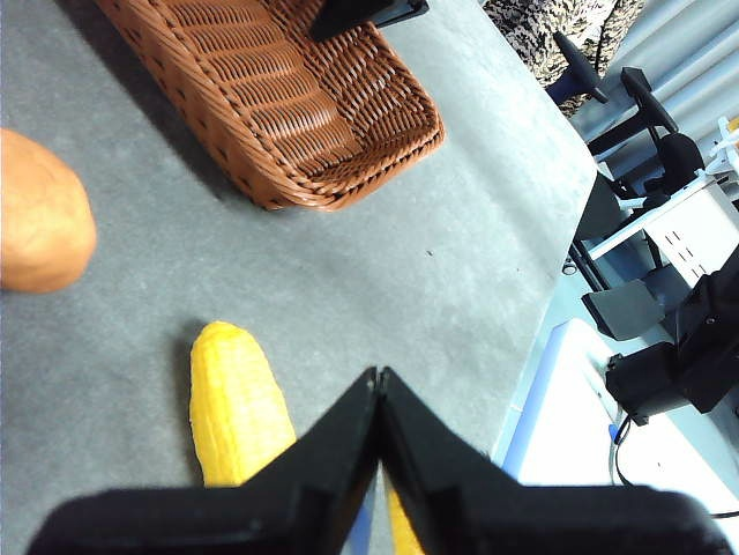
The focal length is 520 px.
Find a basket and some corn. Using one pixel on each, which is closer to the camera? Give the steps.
Basket: at (308, 121), depth ~ 38.4 cm
Corn: at (239, 419), depth ~ 22.6 cm
Comparison: 22.6 < 38.4
Closer: corn
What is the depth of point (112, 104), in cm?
29.5
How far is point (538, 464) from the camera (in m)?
0.399
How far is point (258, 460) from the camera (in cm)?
22.1
